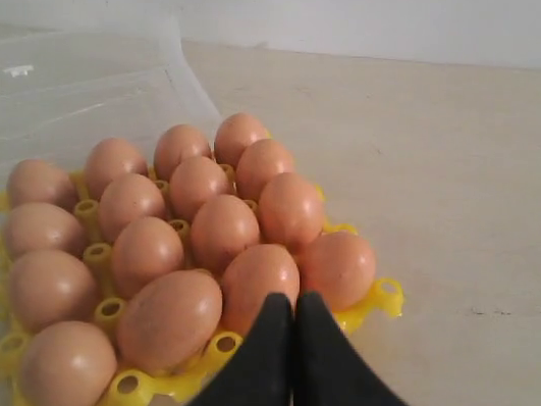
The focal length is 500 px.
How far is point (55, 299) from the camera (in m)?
0.235
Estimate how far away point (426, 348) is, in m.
0.288
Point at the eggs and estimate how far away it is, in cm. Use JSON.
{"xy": [222, 232], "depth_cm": 26.8}
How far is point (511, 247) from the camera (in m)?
0.357
